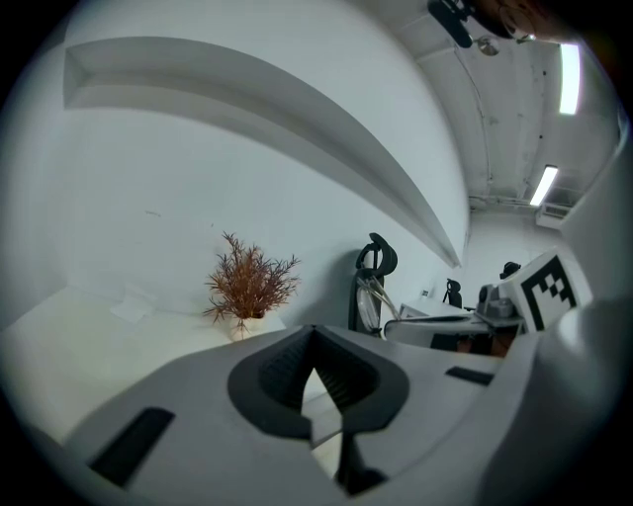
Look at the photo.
distance from camera to the spot at pixel (419, 175) - 0.640 metres
range the spot at pixel (314, 322) to the spot at pixel (413, 292) - 1.174 metres
range delta the spot at pixel (446, 272) minus the spot at pixel (334, 233) - 1.648 metres
the spot at pixel (314, 322) depth from viewpoint - 0.633 metres
